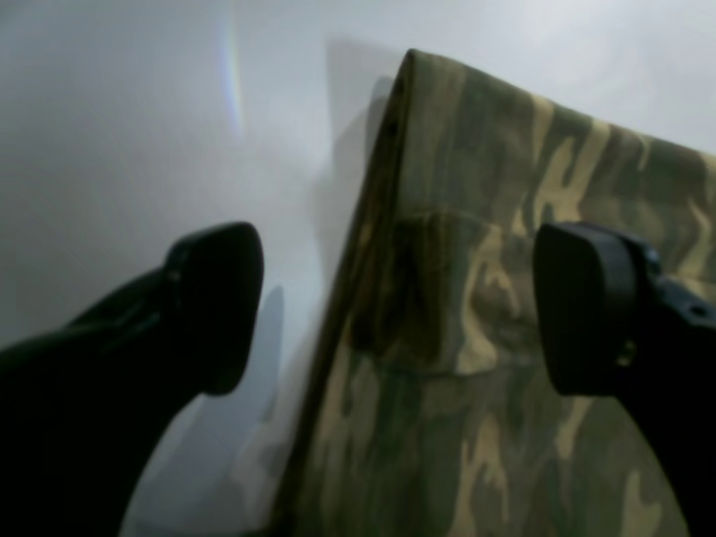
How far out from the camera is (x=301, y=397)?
148 mm

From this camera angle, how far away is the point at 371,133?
0.165 m

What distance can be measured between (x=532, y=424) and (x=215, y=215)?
145mm

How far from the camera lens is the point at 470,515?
145 millimetres

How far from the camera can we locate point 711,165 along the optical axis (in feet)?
0.584

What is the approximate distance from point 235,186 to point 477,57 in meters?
0.118

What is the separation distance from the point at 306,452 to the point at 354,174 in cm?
10.4

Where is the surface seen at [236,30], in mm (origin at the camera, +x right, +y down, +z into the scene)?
(-47, -94, 167)

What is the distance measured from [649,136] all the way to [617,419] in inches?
5.18

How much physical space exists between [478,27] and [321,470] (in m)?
0.193

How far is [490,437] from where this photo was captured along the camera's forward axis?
15.0 cm

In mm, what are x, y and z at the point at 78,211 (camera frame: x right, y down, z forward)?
(-96, -20, 152)

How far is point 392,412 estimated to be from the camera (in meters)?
0.147

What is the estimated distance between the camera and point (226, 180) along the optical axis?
0.516ft

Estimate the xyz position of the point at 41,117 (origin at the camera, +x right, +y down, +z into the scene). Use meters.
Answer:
(-0.111, -0.053, 0.156)

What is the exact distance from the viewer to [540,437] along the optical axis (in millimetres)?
152

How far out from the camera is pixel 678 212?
0.588ft

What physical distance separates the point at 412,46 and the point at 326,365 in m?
0.137
